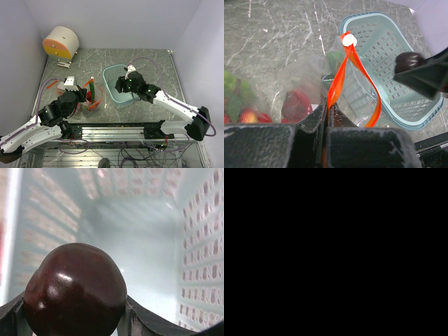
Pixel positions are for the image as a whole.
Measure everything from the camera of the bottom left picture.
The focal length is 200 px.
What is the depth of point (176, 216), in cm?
30.2
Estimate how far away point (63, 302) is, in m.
0.099
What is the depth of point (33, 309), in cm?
10.7
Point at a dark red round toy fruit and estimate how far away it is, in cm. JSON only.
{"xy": [75, 297], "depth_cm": 9.9}
